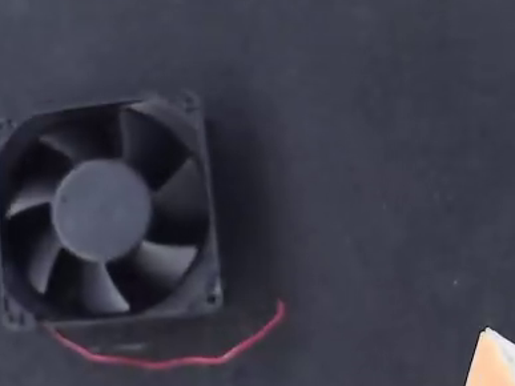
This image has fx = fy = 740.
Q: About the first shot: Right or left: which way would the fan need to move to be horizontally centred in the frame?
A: Right.
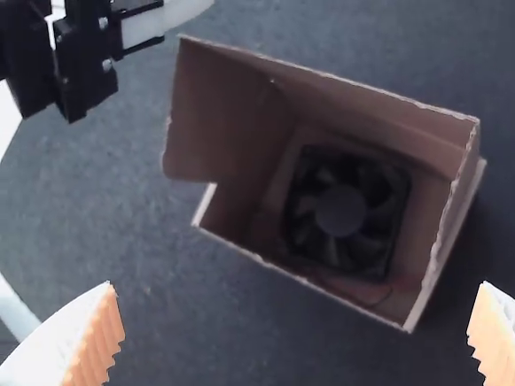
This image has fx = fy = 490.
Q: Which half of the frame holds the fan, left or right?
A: Right.
